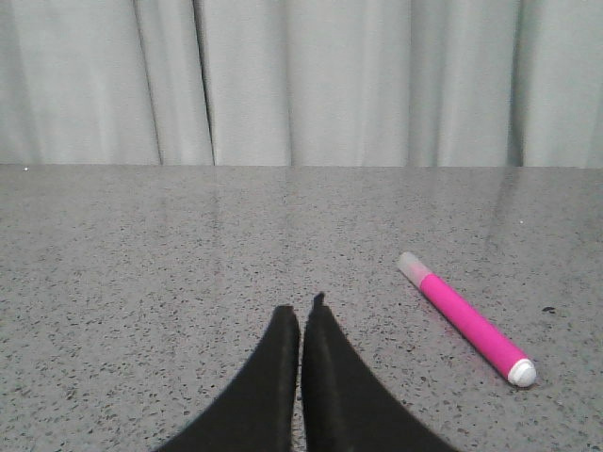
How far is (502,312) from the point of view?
0.302 m

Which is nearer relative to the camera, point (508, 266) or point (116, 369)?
point (116, 369)

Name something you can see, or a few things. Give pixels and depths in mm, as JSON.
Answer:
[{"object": "counter", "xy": [189, 245], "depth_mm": 399}]

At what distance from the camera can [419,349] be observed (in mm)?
266

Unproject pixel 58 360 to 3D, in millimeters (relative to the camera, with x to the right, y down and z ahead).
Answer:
(-135, 85, 261)

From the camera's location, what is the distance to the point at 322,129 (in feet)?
2.068

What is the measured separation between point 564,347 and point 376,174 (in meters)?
0.344

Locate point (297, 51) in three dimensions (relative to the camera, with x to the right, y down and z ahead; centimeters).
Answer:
(-0.6, -20.2, 60.3)

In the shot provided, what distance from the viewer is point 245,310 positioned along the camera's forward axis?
1.001ft

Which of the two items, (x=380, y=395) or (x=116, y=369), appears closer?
(x=380, y=395)

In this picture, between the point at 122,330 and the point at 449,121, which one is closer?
the point at 122,330

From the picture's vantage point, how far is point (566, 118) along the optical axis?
0.602 meters

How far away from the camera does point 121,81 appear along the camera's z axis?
0.577 meters

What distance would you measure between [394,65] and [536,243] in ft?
0.921

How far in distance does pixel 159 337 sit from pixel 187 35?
399mm

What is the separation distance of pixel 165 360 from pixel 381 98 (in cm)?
42.9

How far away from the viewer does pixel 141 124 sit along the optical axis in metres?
0.602

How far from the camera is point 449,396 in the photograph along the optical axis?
0.232 metres
